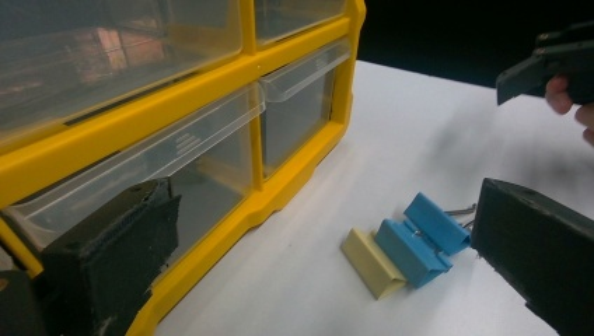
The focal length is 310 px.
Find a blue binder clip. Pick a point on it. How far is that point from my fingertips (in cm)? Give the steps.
Where the fingertips would meet: pixel (322, 188), depth: about 11.4 cm
Blue binder clip: pixel (418, 241), depth: about 19.4 cm
Forward = object depth - fingertip depth = 19.4 - 11.4 = 8.0 cm
Right of the fingertips: about 6.8 cm
Down from the fingertips: about 4.0 cm
Straight-line distance = sqrt(forward^2 + right^2 + down^2) = sqrt(8.0^2 + 6.8^2 + 4.0^2) = 11.2 cm
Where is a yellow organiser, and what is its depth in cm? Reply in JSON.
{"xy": [180, 90], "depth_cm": 12.6}
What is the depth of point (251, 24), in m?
0.151
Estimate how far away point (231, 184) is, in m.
0.191
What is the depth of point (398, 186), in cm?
26.6
